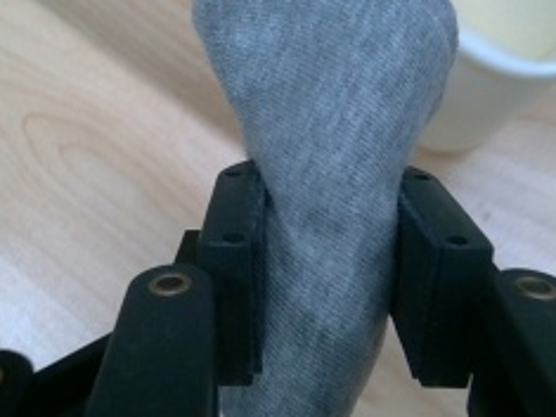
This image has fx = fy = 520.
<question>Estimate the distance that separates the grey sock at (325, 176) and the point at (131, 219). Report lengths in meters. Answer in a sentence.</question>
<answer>Measured in 3D, the distance from the grey sock at (325, 176) to the point at (131, 219) is 0.131 metres.</answer>
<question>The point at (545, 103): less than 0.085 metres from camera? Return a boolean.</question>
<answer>False</answer>
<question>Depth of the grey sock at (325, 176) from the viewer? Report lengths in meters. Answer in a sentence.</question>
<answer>Seen from the camera, the grey sock at (325, 176) lies at a depth of 0.085 metres.</answer>
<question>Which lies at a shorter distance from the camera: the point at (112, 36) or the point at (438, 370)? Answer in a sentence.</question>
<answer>The nearer to the camera, of the point at (112, 36) and the point at (438, 370), is the point at (438, 370).</answer>
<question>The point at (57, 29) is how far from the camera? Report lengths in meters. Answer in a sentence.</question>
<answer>The point at (57, 29) lies at roughly 0.220 metres from the camera.</answer>
